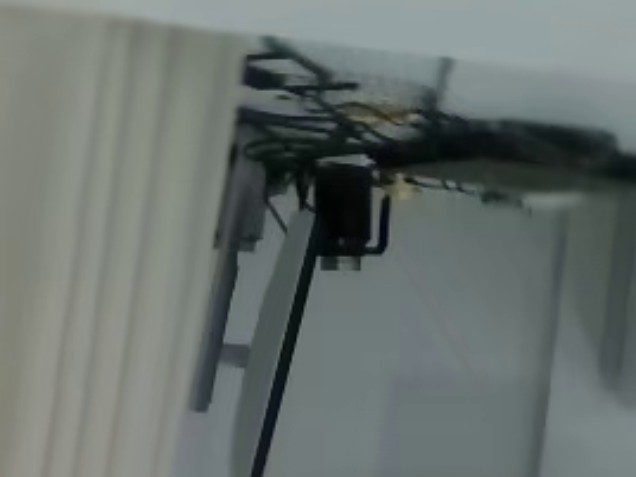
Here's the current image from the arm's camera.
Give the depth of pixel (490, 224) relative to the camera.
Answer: 98.6in
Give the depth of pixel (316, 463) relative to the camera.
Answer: 98.2in
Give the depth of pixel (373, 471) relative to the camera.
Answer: 98.7in
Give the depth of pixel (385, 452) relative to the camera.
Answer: 98.7in
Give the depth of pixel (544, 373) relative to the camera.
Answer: 99.5in
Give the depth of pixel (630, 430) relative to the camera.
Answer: 100.0in
